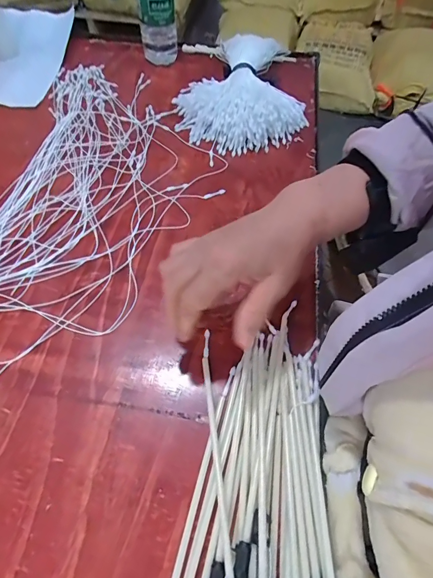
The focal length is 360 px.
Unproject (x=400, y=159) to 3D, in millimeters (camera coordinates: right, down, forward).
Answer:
(149, -105, 291)

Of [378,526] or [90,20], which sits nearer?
[378,526]

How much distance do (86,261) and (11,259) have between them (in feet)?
0.287

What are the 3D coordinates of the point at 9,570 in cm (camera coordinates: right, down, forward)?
(-15.8, 21.4, 27.4)

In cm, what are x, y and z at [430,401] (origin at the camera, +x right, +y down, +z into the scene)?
(12.3, 6.4, 20.6)

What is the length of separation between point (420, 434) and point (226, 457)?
0.161m

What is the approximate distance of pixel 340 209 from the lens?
298 mm

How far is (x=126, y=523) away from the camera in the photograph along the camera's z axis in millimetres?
292

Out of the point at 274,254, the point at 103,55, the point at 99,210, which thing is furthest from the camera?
the point at 103,55

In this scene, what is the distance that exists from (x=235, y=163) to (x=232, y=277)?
0.305 metres

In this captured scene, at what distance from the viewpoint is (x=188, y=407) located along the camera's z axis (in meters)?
0.340

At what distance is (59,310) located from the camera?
0.392 metres

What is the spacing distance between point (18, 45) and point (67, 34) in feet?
0.322

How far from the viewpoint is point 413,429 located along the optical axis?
20.7cm

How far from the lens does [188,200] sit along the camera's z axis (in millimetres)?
483

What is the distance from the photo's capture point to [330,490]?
0.950 ft

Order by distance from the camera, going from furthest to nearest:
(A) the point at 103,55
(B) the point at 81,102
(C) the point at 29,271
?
(A) the point at 103,55 → (B) the point at 81,102 → (C) the point at 29,271

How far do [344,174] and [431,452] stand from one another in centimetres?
21.7

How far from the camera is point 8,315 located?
39.0 centimetres

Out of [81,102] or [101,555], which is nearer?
[101,555]

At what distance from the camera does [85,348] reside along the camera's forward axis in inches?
14.57

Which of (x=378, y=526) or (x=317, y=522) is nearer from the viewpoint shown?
(x=378, y=526)

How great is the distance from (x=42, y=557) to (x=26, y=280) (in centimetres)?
26.9
